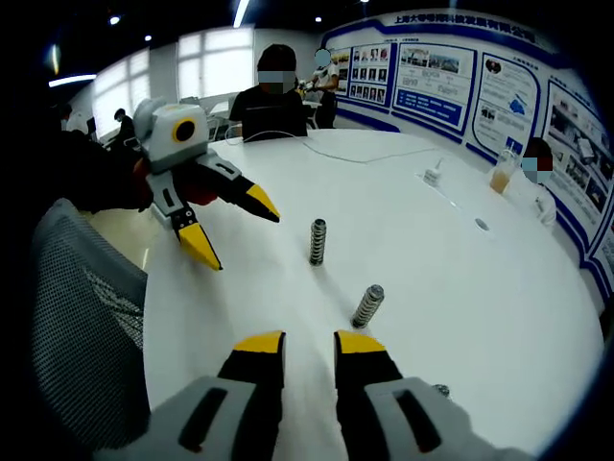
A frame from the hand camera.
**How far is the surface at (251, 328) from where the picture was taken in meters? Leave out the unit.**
0.170

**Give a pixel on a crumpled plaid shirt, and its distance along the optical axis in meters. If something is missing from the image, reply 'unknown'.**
unknown

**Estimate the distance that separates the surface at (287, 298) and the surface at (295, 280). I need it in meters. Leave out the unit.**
0.024

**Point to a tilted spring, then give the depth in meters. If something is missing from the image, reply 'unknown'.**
(367, 304), 0.151 metres

